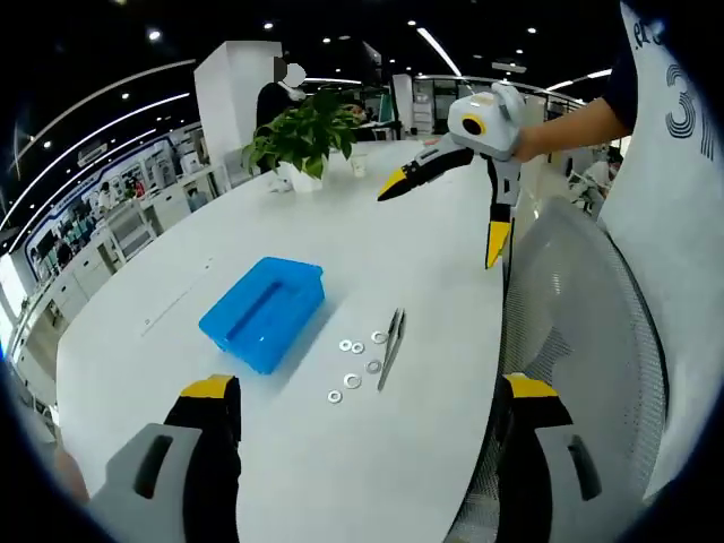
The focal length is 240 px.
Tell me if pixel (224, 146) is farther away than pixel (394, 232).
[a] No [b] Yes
b
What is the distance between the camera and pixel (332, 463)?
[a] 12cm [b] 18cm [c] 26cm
b
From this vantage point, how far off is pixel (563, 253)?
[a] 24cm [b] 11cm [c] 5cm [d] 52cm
a
